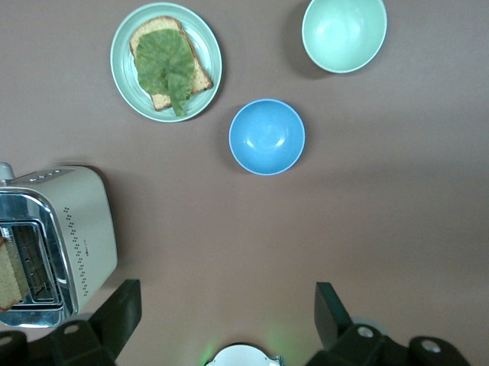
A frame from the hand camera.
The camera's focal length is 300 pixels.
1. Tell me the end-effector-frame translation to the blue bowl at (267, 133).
4.9 cm right / 12.6 cm up / 41.1 cm forward
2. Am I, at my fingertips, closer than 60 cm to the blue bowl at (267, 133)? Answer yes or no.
yes
